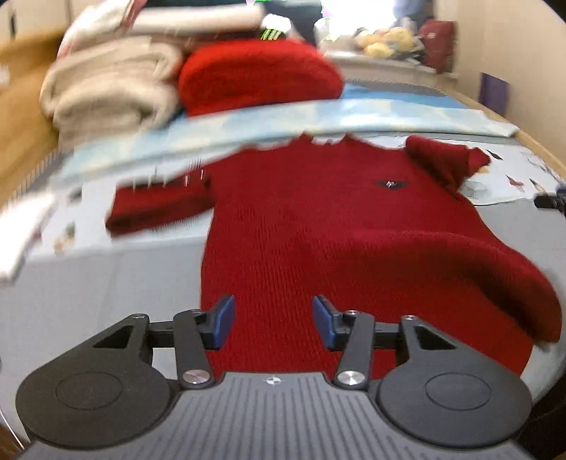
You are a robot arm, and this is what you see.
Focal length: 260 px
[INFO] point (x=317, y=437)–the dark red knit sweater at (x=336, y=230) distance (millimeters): 325
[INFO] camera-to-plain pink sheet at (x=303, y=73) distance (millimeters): not in frame
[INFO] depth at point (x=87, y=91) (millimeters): 650
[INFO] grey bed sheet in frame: YES
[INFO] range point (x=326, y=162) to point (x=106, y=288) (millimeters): 460
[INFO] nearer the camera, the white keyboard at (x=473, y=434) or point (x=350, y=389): not found
